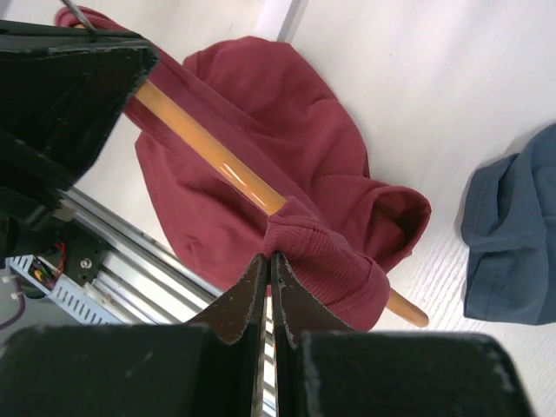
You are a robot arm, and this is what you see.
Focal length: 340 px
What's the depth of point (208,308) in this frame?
86 mm

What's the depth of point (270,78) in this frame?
363 mm

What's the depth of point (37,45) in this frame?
136 mm

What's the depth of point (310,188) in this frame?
347 mm

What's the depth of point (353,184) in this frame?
334 mm

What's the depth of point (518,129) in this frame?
323 mm

